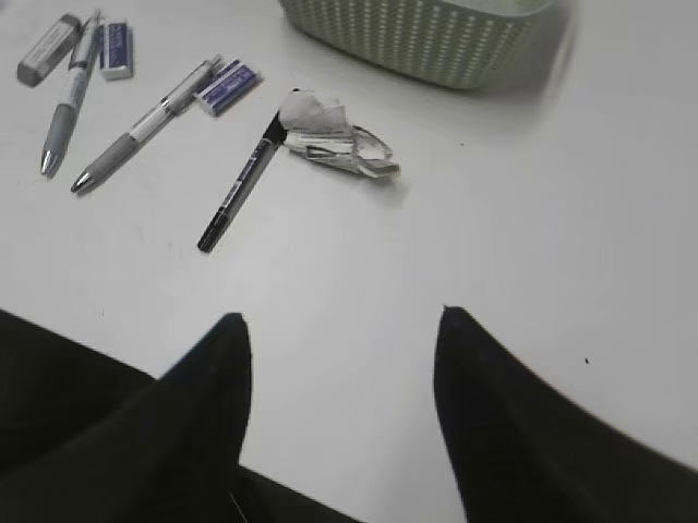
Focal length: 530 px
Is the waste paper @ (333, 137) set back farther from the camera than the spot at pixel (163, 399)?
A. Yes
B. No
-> A.
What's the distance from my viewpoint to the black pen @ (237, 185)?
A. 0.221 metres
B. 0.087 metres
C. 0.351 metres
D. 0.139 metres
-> C.
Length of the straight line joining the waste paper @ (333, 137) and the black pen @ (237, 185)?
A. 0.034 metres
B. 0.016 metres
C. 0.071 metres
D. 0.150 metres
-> C.
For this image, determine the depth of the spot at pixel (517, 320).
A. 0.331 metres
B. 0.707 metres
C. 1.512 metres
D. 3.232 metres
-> A.
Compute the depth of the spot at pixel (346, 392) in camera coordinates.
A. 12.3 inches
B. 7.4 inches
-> A.
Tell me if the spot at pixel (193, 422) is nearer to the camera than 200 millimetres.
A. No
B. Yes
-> B.
